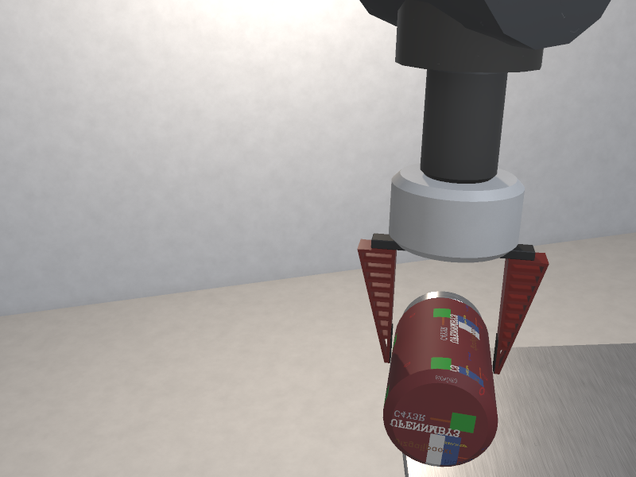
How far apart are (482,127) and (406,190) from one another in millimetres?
56

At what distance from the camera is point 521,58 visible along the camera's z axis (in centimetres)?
38.4

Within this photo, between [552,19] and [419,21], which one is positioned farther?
[419,21]

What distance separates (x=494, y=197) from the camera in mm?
410

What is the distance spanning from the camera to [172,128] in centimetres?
280.2

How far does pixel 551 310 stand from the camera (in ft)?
9.115

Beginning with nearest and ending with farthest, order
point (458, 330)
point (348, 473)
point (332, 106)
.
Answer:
1. point (458, 330)
2. point (348, 473)
3. point (332, 106)

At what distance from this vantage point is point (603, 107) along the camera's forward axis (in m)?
3.081

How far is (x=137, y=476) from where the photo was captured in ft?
6.818

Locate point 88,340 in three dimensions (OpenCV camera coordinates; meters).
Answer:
(-0.891, 0.397, 2.778)

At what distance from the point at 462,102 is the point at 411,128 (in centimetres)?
261.1

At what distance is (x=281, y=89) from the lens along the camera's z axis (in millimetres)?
2813

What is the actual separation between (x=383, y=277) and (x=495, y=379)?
556 millimetres

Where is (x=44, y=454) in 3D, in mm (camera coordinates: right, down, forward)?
(-836, 661, 2191)

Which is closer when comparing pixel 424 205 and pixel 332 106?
pixel 424 205

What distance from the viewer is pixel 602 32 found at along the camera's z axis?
115.88 inches

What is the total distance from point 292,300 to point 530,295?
2.543m

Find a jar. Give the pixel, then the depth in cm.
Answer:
[440,382], 42.0 cm
